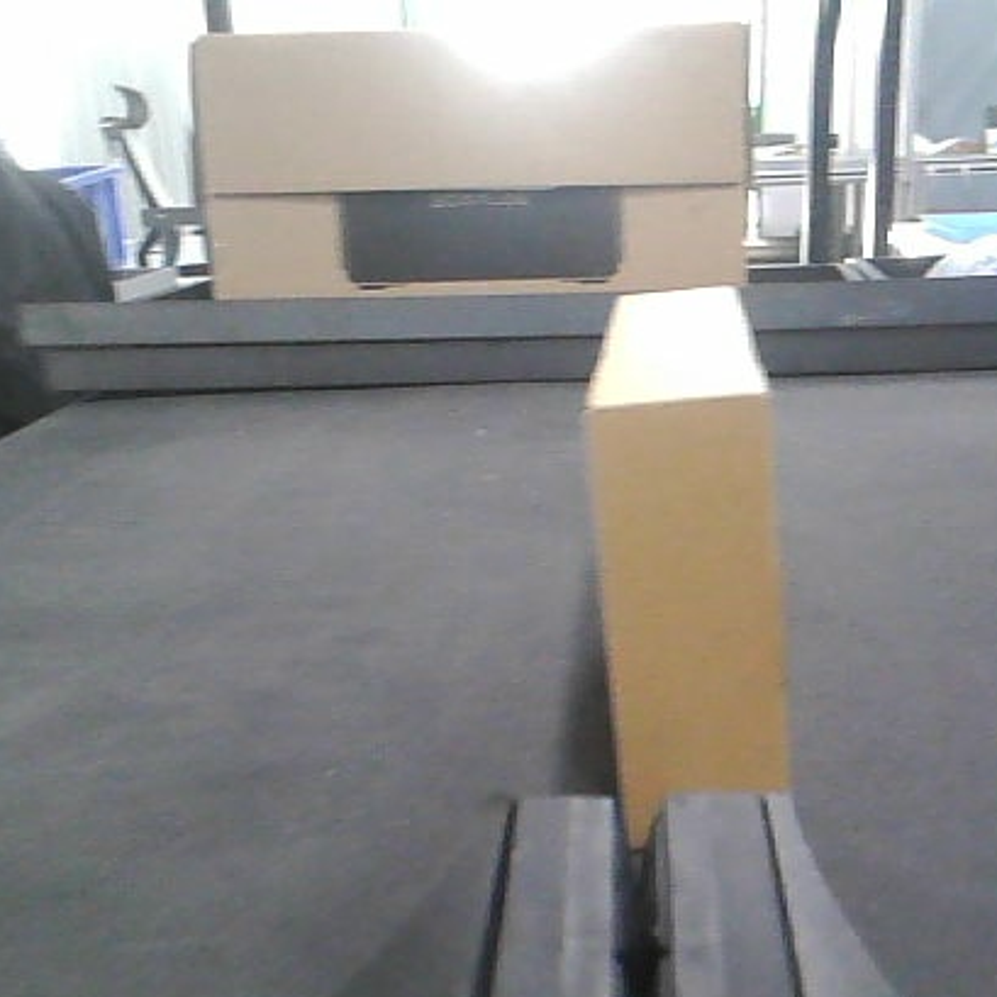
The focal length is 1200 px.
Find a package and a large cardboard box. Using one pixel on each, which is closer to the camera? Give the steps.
Package: at (691, 561), depth ≈ 33.1 cm
Large cardboard box: at (476, 159), depth ≈ 118.4 cm
Compare the depths: 33.1 < 118.4
Closer: package
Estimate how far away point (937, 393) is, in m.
0.955
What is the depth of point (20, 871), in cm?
39.1
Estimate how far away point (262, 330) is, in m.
1.041
